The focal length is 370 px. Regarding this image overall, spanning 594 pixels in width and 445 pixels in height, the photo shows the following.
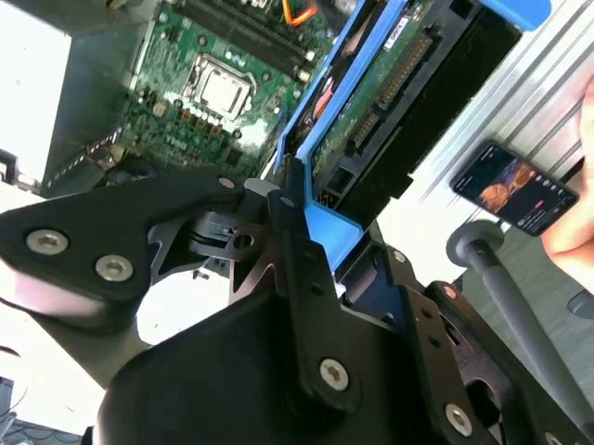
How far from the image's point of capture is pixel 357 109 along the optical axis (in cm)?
12.8

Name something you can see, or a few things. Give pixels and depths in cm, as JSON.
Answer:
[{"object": "disk", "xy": [390, 103], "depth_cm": 11.7}]

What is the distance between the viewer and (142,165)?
39.3cm

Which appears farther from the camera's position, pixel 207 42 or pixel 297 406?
pixel 207 42

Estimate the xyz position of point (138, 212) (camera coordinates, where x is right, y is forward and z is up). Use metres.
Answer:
(-0.035, 0.081, 0.002)

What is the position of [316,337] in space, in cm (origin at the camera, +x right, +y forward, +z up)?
(0.4, 7.0, -2.2)

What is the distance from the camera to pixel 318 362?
0.065 metres

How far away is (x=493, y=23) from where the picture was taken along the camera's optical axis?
101 millimetres

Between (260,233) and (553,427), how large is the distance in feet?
0.275

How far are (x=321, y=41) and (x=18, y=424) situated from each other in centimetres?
278.0

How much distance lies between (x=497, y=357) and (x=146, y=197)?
99mm

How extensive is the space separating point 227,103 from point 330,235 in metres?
0.328

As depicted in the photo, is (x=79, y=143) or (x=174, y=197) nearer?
(x=174, y=197)

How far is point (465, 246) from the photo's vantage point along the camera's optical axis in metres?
0.523

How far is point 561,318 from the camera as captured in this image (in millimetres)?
1786

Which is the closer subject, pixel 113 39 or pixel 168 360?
pixel 168 360

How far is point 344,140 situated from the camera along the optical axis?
128 millimetres

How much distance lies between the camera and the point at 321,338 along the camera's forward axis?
0.230 feet
